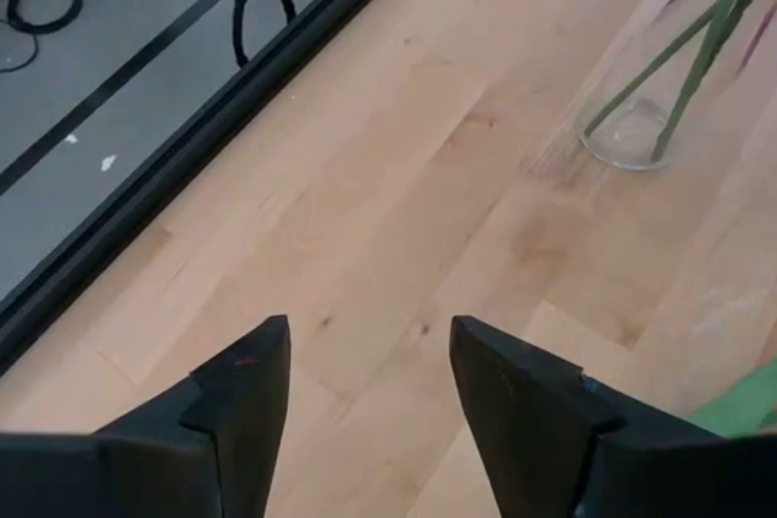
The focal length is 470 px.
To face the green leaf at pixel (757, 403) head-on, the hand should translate seventeen centimetres to the right and seven centimetres down.
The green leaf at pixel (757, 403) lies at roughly nineteen centimetres from the camera.
